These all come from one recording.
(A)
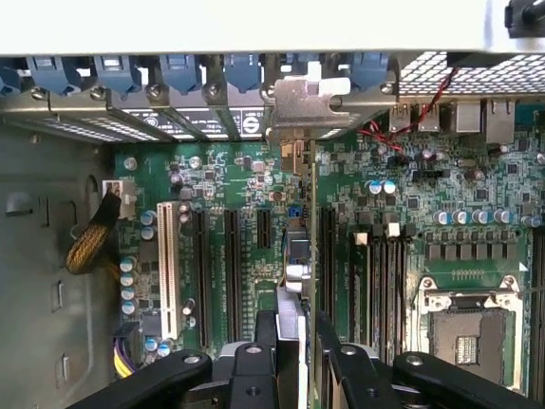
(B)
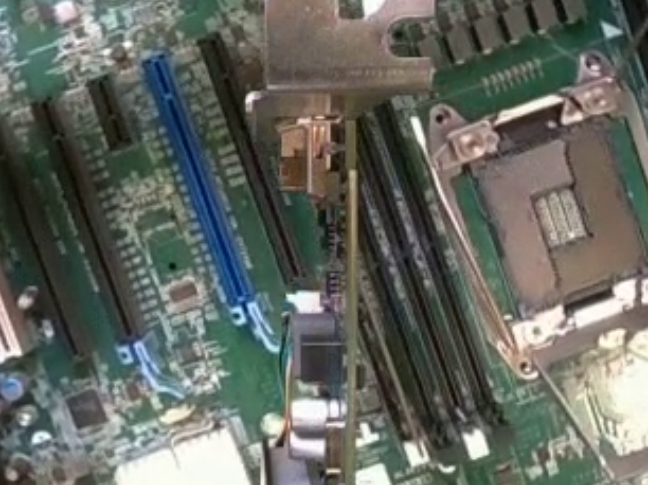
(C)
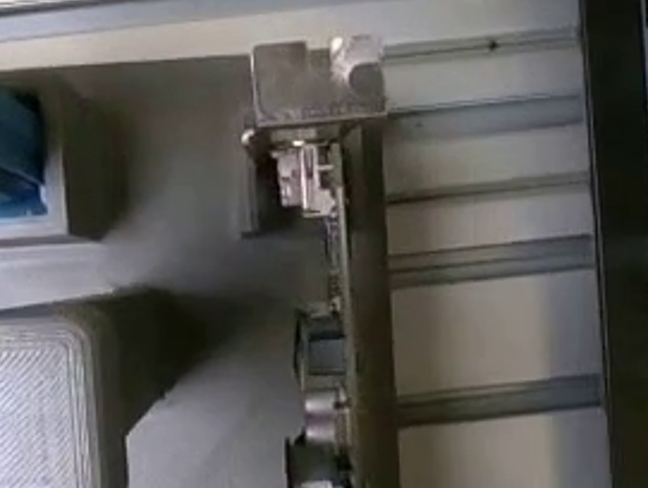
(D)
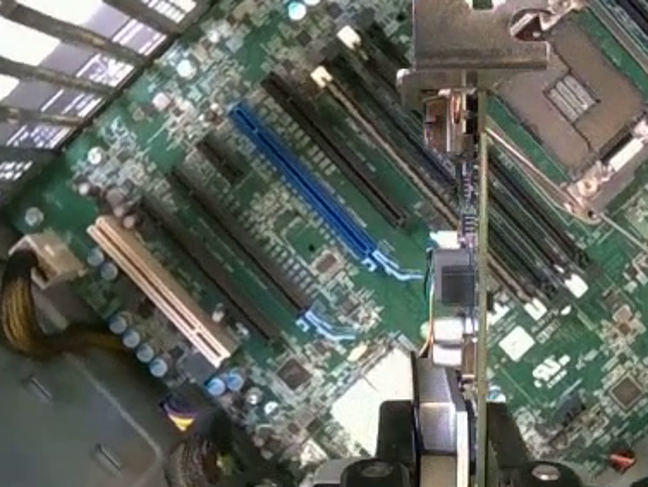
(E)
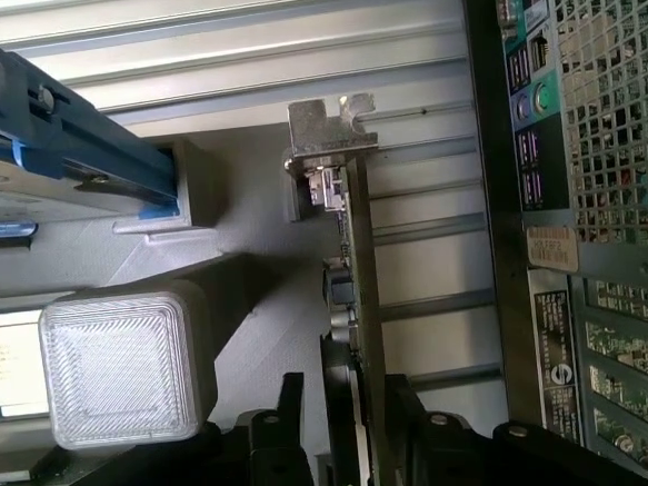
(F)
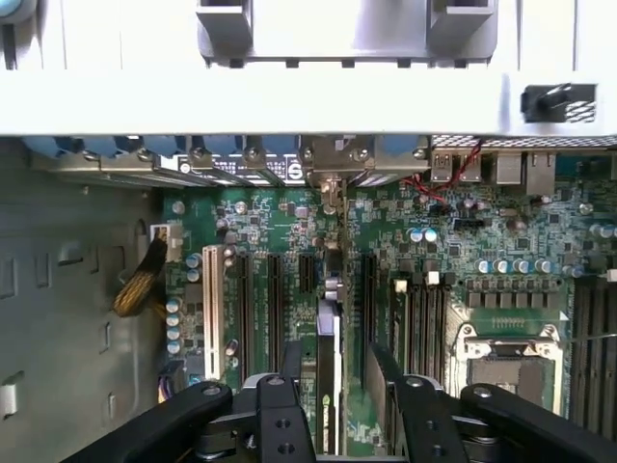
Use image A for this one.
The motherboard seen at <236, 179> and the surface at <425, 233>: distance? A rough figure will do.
5 inches
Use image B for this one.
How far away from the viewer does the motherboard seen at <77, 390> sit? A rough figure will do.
11 inches
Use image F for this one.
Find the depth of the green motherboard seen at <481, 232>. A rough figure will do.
10 inches
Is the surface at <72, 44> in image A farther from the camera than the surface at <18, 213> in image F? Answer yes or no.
no
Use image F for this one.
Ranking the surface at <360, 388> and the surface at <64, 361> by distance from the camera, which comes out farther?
the surface at <360, 388>
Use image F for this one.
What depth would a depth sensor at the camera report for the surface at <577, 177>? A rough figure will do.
10 inches
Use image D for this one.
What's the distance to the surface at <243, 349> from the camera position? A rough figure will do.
13 inches
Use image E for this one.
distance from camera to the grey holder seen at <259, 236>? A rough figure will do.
9 inches
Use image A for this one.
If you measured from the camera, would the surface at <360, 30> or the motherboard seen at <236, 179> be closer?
the surface at <360, 30>
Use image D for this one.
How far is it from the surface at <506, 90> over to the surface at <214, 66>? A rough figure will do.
5 inches
